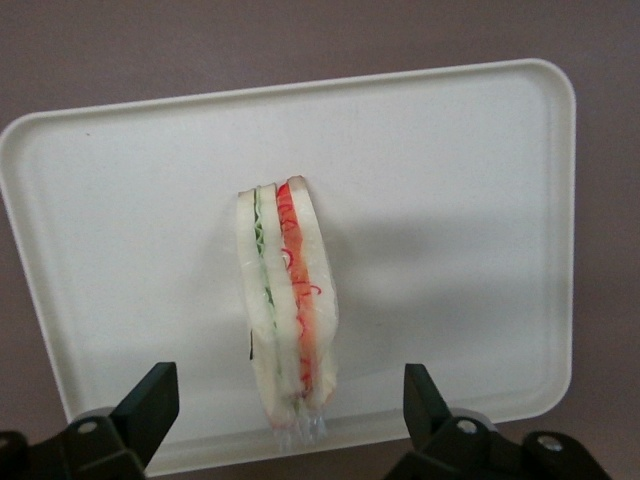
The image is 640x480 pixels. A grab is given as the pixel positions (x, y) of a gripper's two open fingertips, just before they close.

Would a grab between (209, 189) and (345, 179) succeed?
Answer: No

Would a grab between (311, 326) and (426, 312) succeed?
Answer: No

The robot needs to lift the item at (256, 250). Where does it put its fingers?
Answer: [[233, 306], [351, 289]]

